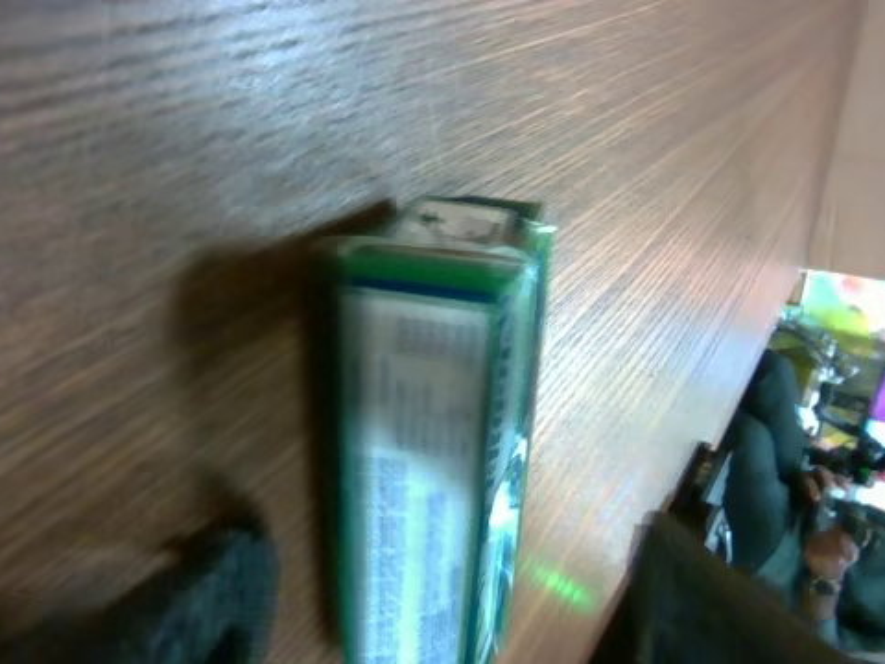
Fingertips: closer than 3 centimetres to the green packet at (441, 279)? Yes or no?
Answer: No
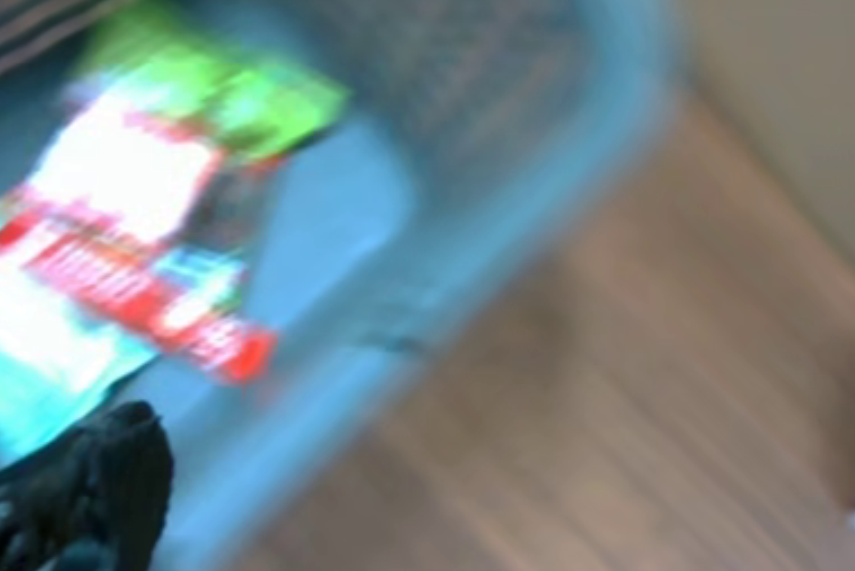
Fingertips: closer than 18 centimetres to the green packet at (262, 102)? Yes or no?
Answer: No
